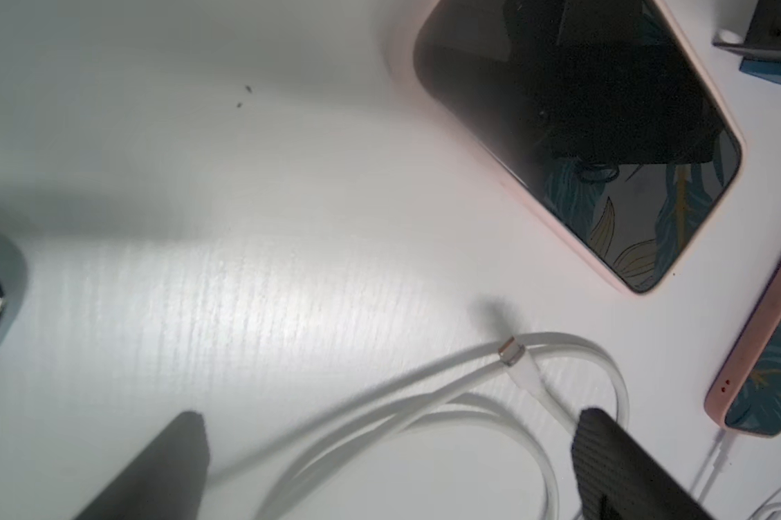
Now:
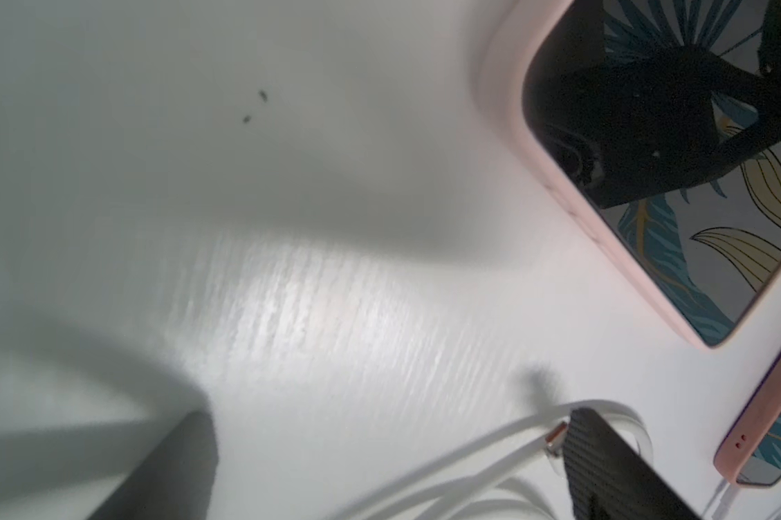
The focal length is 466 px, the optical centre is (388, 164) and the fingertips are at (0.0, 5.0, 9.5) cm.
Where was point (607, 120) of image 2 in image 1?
[501, 78]
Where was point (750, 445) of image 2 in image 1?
[734, 388]
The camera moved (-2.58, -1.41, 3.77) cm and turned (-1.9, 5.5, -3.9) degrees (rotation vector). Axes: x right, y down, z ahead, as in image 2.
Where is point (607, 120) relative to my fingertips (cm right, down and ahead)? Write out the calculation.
In image 1: (501, 78)
Lens distortion: small
With the camera's turn undone = (501, 78) rotated by (1.9, -5.5, 3.9) degrees = (461, 70)
Shift in x = 461 − 607 = -146 px
Pixels from centre = 461 − 388 = 73 px
Depth = (focal length × move right − pixels from centre × move ahead) ÷ shift = (466 × (-2.58) − 73 × 3.77) ÷ (-146) = (-1202.28 − 275.21) ÷ (-146) = -1477.49 ÷ (-146) = 10.1 cm
Right of the camera = (x − centre x) × depth ÷ focal length = (607 − 388) × 10.1 ÷ 466 = 4.7 cm
Down from the camera = (y − centre y) × depth ÷ focal length = (120 − 164) × 10.1 ÷ 466 = -1.0 cm
From the fingertips = (right, down, depth) − fingertips = (4.7, -1.0, 10.1) − (0.0, 5.0, 9.5) = (4.7, -6.0, 0.6) cm
Between the fingers? no
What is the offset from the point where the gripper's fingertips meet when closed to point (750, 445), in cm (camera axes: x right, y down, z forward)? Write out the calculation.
In image 1: (734, 388)
Lens distortion: small
With the camera's turn undone = (734, 388) rotated by (1.9, -5.5, 3.9) degrees = (651, 376)
Shift in x = 651 − 750 = -99 px
Pixels from centre = 651 − 388 = 263 px
Depth = (focal length × move right − pixels from centre × move ahead) ÷ shift = (466 × (-2.58) − 263 × 3.77) ÷ (-99) = (-1202.28 − 991.51) ÷ (-99) = -2193.79 ÷ (-99) = 22.2 cm
Right of the camera ≈ 17.4 cm
Down from the camera ≈ 12.6 cm
From the fingertips = (right, down, depth) − fingertips = (17.4, 12.6, 22.2) − (0.0, 5.0, 9.5) = (17.4, 7.6, 12.7) cm
Between the fingers? no
